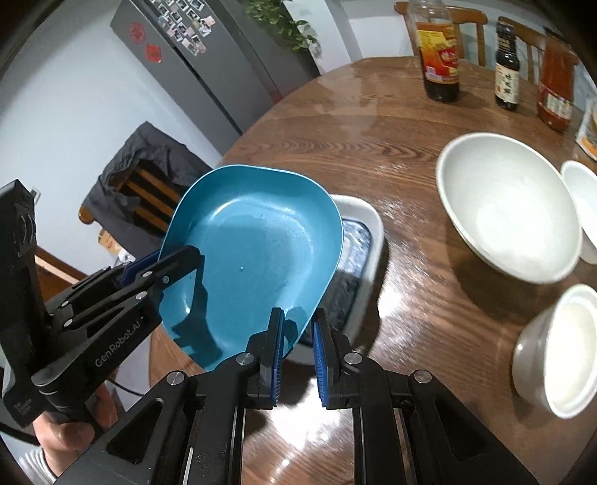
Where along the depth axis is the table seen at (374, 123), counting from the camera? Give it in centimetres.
27.2 cm
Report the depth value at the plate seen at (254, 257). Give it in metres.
0.150 m
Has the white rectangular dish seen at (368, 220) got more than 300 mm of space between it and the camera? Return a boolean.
False
